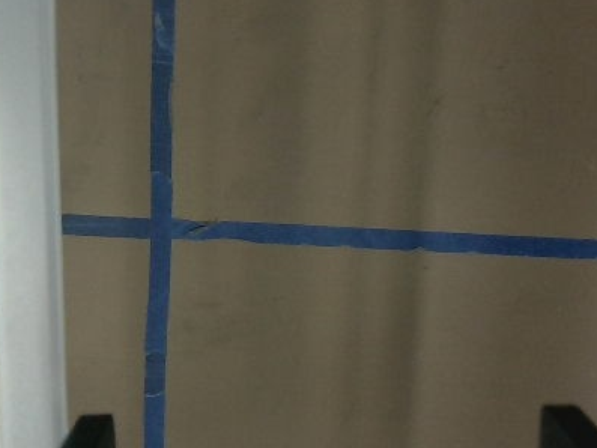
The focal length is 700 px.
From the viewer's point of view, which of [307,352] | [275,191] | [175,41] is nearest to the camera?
[175,41]

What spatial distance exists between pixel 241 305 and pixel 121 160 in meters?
0.090

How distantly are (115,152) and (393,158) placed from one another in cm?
12.7

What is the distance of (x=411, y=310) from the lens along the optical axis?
13.46 inches

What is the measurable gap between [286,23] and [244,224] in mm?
94

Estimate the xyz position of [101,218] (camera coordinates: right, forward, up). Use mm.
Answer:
(-91, 320, 2)

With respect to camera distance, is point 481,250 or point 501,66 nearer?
point 501,66

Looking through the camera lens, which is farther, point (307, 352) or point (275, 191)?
point (307, 352)

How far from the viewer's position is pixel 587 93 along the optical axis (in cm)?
31.8

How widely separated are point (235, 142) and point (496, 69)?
0.123 meters

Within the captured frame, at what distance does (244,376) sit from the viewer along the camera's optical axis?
346mm

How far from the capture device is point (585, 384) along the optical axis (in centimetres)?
35.8

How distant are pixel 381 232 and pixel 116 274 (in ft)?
0.414

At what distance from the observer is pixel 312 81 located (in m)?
0.309

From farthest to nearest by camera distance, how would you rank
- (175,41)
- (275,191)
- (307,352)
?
(307,352) → (275,191) → (175,41)

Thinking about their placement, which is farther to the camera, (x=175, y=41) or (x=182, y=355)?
(x=182, y=355)

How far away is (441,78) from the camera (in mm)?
312

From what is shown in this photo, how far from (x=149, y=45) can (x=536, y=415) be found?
0.857 feet

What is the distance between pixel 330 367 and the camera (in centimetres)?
34.8

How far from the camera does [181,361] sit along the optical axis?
342 mm

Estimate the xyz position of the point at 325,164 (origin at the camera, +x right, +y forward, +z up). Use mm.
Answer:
(12, 320, 27)

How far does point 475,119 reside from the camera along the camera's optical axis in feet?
1.044

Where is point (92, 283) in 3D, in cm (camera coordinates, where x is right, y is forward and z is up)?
(-9.7, 32.9, -2.8)
